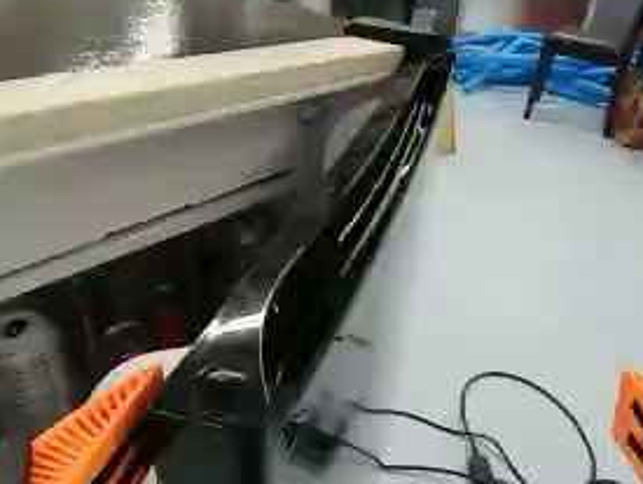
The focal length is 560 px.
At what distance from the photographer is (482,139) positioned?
2695mm

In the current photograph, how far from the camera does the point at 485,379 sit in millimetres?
1274

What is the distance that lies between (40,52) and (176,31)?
11.6 centimetres

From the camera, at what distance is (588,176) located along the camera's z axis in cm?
238.3

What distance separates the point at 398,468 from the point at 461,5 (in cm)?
332.2

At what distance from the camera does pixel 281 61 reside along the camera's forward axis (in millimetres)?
430

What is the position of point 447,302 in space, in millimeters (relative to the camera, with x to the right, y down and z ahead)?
(359, 174, 1534)

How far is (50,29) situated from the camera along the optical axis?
0.451 m

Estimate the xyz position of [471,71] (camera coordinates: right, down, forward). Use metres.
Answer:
(0.948, -1.066, 3.454)

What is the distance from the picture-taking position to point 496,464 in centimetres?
106.2

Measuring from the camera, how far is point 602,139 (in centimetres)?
282.0

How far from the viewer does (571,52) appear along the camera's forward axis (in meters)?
2.916

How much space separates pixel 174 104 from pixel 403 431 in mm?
936

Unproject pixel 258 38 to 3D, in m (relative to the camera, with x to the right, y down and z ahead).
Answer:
(-0.050, -0.170, 0.487)

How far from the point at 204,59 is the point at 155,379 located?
11.69 inches

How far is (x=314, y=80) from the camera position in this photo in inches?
17.70
